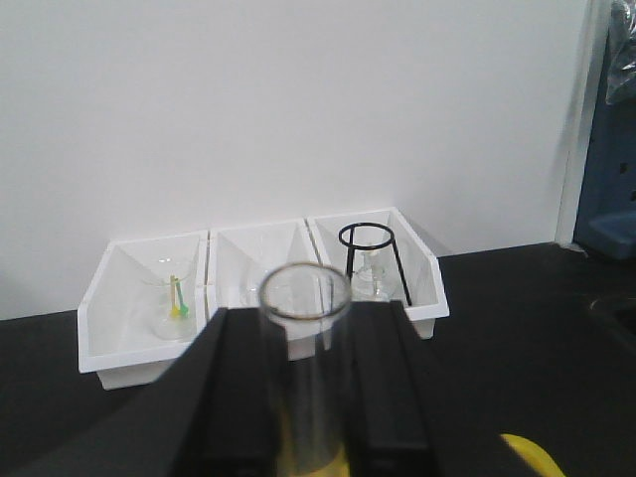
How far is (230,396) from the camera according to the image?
0.085 m

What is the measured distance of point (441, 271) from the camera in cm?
83.9

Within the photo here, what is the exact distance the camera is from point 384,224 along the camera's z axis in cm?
81.6

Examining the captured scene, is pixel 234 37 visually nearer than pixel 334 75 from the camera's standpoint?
Yes

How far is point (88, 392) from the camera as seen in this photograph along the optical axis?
62.9cm

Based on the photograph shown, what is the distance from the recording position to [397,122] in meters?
0.769

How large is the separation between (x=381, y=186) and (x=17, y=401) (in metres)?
0.593

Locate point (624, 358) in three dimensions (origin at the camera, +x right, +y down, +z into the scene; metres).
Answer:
(0.404, 0.179, 0.628)

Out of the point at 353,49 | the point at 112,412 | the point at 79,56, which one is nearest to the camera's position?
the point at 112,412

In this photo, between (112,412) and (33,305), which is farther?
(33,305)

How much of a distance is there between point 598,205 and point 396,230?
374mm

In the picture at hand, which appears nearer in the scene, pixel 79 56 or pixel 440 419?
pixel 440 419

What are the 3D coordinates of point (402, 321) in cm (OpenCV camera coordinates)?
(2.1, 2.2, 10.6)

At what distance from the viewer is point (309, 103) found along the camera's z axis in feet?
2.407

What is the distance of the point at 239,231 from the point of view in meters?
0.788

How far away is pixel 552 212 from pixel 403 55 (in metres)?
0.405

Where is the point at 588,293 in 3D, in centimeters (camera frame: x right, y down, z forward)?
(43.1, 11.7, 75.7)

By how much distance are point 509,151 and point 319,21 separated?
38.2cm

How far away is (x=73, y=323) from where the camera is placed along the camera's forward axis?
76.5cm

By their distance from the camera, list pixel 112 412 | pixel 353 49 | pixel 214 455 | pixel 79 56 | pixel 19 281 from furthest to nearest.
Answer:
pixel 19 281 → pixel 353 49 → pixel 79 56 → pixel 112 412 → pixel 214 455

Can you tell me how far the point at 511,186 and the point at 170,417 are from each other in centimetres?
86.4

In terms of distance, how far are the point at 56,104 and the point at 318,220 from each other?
41.4 centimetres

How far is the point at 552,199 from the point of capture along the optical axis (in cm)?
87.3
